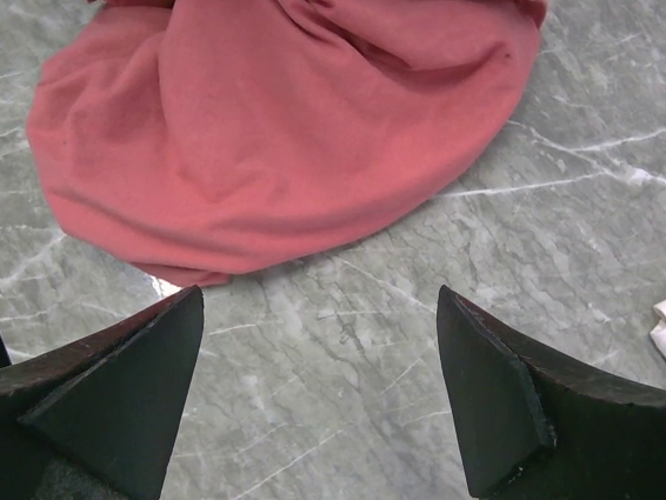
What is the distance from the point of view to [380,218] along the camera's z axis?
29.5 centimetres

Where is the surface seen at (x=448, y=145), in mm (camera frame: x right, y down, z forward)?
(74, -67, 294)

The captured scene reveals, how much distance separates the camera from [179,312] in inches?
5.02

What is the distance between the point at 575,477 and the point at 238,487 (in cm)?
26.7

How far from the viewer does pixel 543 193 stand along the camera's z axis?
0.319 m

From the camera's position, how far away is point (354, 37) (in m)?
0.282

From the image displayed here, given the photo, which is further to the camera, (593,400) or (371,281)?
(371,281)

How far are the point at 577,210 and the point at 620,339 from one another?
91 millimetres

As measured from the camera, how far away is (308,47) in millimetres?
278

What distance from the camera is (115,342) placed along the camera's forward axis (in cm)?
9.7

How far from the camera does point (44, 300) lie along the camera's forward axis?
0.984 ft

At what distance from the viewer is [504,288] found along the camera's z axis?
1.012 feet

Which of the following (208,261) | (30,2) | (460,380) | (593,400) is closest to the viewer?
(593,400)

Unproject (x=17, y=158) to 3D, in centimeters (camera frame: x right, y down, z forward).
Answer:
(-21.6, -6.3, 31.3)

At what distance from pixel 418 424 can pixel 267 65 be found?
9.58 inches

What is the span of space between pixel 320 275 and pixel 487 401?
213 mm

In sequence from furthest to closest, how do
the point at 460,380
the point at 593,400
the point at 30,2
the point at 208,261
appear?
the point at 30,2
the point at 208,261
the point at 460,380
the point at 593,400

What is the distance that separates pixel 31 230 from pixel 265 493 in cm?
23.0

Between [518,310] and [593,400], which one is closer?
[593,400]

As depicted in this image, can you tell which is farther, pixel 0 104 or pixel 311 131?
pixel 0 104

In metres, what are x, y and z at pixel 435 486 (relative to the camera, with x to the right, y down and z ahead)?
(0.064, 0.148, 0.290)

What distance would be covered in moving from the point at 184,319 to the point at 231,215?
5.50 inches

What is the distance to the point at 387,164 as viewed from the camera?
0.960ft
